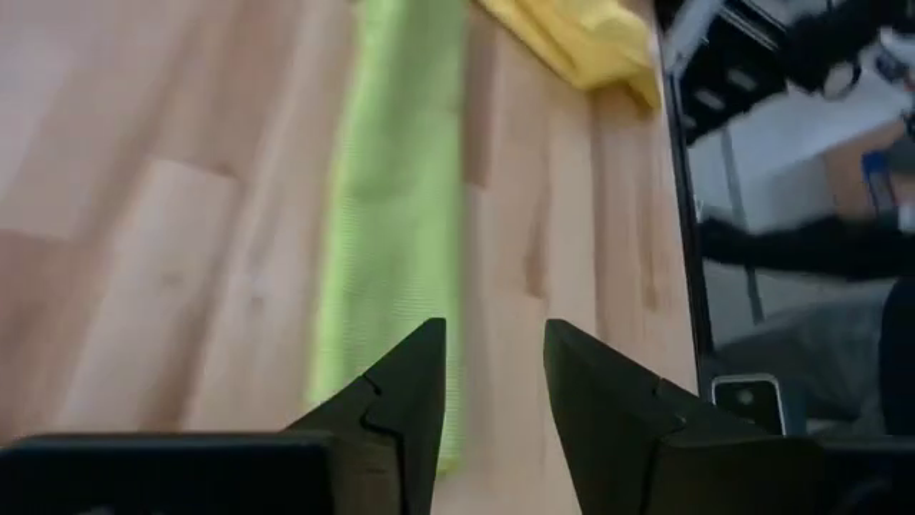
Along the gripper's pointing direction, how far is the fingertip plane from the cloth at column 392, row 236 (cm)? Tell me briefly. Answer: 14.8cm or so.
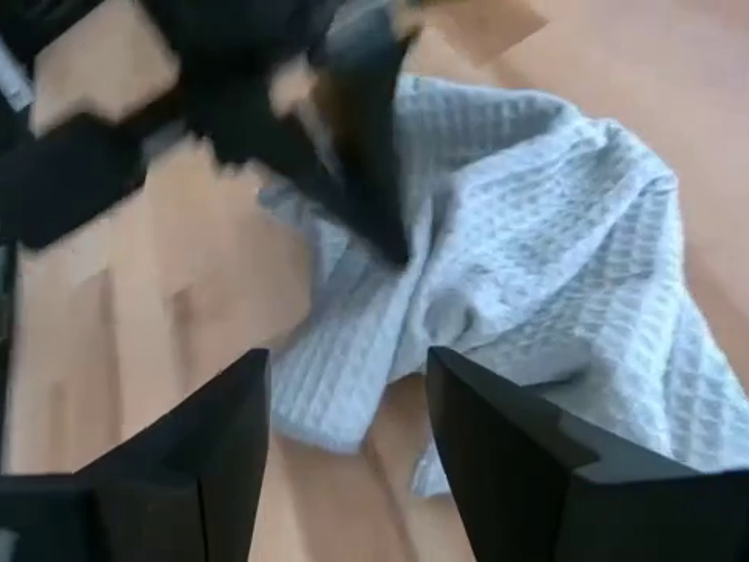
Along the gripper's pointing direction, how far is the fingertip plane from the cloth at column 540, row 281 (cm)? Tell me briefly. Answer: 8.0cm or so.
